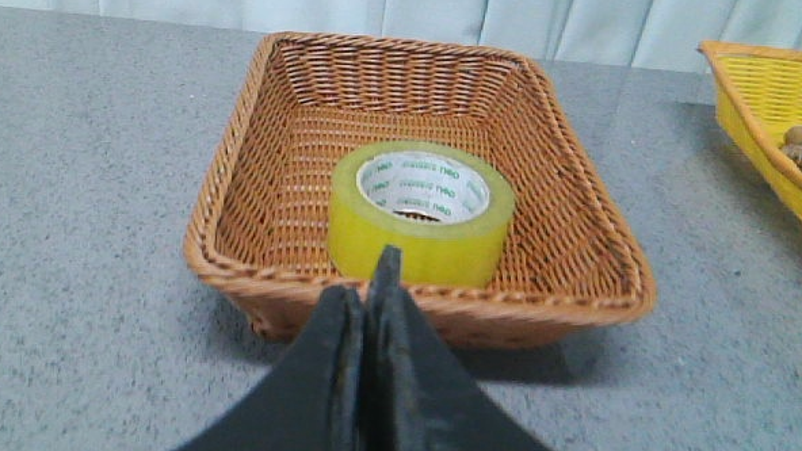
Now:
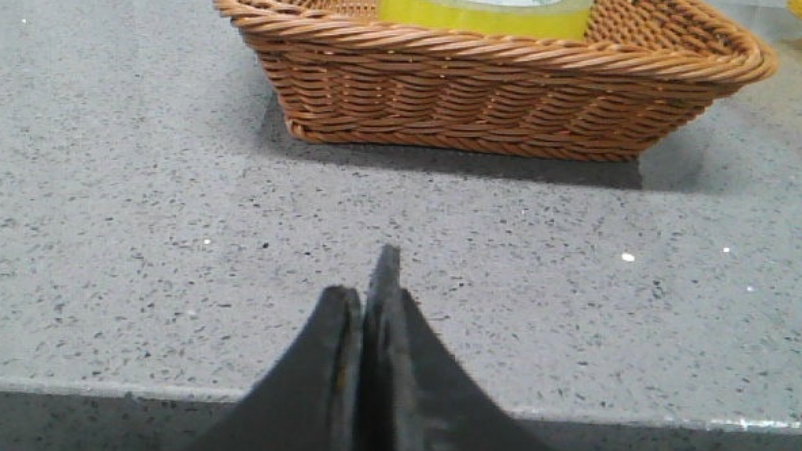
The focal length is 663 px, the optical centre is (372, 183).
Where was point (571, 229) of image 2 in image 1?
hidden
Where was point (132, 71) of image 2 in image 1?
[112, 247]
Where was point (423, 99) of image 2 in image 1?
hidden
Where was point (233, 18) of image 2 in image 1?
[200, 276]
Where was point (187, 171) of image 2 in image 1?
[160, 387]
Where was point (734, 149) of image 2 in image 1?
[636, 323]
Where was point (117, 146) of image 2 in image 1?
[100, 359]
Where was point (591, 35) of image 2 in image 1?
[523, 192]
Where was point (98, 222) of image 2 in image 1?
out of view
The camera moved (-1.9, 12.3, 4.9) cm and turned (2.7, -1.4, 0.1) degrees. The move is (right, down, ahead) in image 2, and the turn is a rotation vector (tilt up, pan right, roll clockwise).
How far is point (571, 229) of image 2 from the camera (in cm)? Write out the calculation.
Same point in image 1: hidden, so can't triangulate
Depth by eye ≈ 27.0 cm
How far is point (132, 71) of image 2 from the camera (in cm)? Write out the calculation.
Same point in image 1: (112, 247)
Lens distortion: small
Corrected for the turn = (112, 247) rotated by (-2.7, 1.4, -0.1) degrees = (129, 278)
Disparity in y = 278 − 71 = 207 px
Pixels from centre = 278 − 183 = 95 px
Depth = (focal length × move down − pixels from centre × move ahead) ÷ disparity = (663 × 12.3 − 95 × 4.9) ÷ 207 = (8154.9 − 465.5) ÷ 207 = 7689.4 ÷ 207 = 37.1 cm
